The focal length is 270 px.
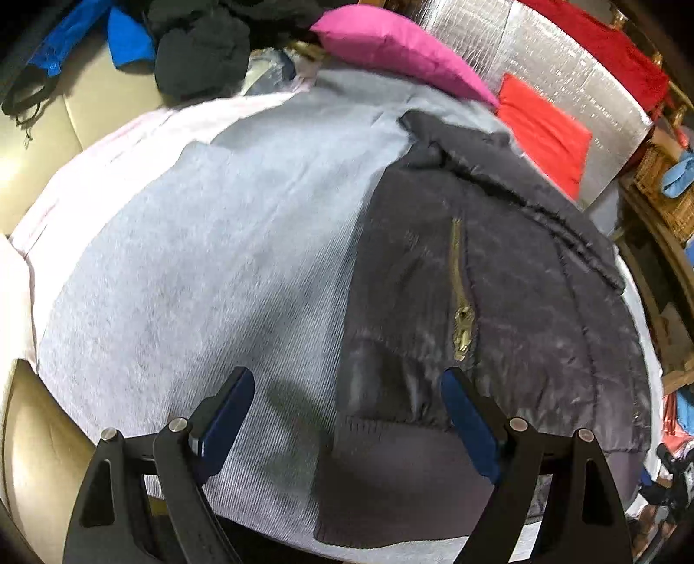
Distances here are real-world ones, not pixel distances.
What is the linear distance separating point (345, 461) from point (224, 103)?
496mm

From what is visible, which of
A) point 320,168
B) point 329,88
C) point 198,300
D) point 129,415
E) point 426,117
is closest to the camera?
point 129,415

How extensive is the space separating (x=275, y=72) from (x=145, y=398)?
1.691 ft

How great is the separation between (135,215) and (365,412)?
229 mm

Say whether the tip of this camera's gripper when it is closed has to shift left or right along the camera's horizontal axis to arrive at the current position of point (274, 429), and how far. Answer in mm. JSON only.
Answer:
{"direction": "left", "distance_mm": 35}

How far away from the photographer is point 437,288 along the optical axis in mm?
173

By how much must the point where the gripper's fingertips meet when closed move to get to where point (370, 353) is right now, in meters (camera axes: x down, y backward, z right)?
(-0.005, -0.007, 0.015)

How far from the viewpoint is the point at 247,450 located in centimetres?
11.0

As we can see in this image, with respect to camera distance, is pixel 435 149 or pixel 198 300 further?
pixel 435 149

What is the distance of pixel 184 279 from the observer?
6.04 inches

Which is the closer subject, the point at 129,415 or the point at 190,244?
the point at 129,415

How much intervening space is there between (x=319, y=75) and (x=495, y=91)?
2.216ft

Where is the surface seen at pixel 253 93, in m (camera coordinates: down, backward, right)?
(-0.362, -0.356, -0.161)

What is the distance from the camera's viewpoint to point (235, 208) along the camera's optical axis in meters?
0.196

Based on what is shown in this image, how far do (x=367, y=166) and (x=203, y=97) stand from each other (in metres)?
0.324

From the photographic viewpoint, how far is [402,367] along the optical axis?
0.137 metres

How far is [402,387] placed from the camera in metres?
0.131

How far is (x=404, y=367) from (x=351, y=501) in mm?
76

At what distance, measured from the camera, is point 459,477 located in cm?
11.0

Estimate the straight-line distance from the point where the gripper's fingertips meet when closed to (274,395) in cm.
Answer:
4.0

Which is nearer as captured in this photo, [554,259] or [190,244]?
[190,244]

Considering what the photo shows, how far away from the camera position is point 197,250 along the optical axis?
0.167 meters

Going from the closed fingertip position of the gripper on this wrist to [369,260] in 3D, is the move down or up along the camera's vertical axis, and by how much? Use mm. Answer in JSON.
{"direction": "up", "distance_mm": 58}

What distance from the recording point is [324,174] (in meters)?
0.240

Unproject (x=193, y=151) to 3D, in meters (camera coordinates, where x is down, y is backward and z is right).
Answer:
(-0.157, -0.225, -0.163)

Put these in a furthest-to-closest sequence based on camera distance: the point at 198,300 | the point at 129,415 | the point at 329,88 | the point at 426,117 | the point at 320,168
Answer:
the point at 329,88 > the point at 426,117 > the point at 320,168 > the point at 198,300 > the point at 129,415

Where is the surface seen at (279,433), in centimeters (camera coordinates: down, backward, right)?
(6.9, -11.9, -3.2)
